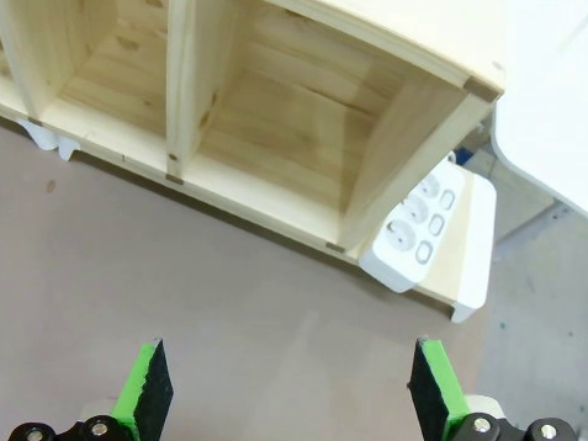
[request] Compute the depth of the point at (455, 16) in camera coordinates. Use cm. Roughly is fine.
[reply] 26 cm
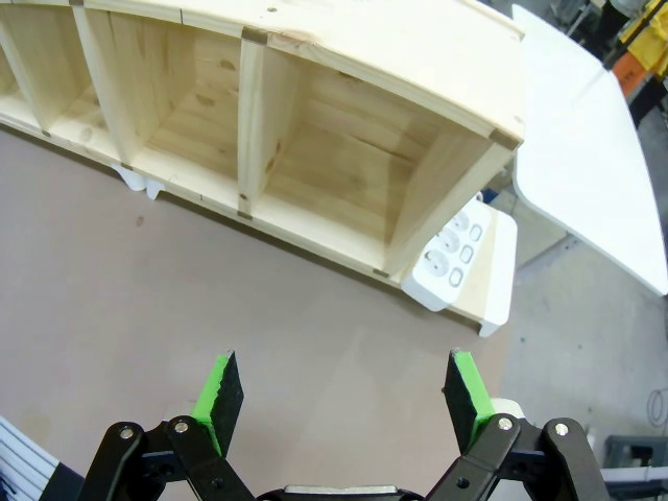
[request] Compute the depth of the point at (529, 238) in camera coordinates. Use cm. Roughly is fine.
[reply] 181 cm
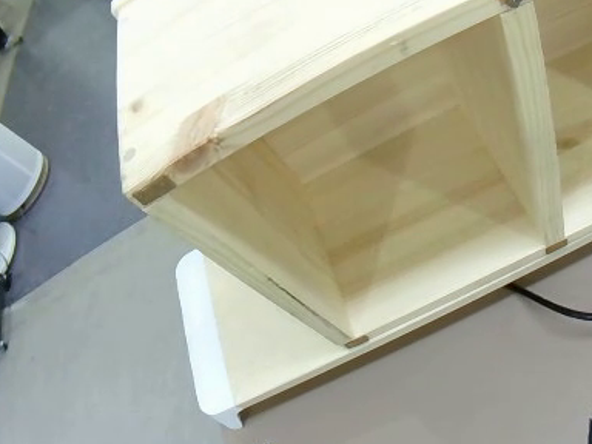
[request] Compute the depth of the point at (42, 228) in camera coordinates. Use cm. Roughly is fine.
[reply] 224 cm
